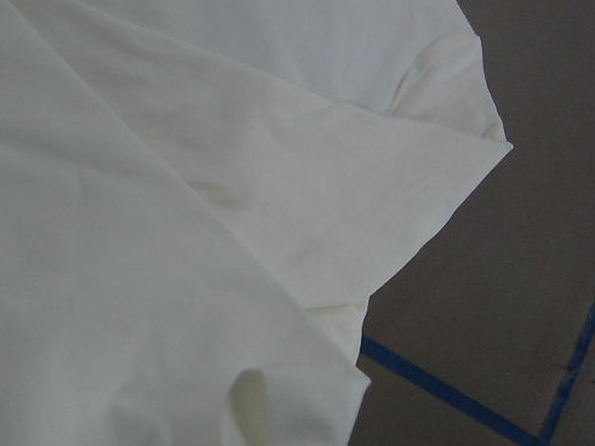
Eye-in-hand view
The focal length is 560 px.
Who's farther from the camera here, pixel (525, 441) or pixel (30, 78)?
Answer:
Pixel (525, 441).
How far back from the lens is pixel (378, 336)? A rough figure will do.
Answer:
12 inches.
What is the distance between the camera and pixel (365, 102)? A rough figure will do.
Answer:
13 inches.
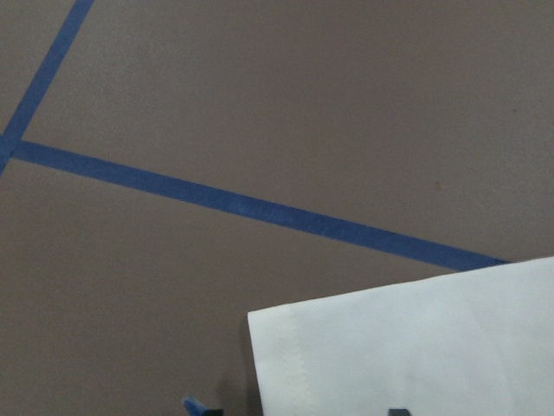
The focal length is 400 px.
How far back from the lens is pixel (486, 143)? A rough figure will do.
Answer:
8 inches.
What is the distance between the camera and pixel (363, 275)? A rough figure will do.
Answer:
7 inches.
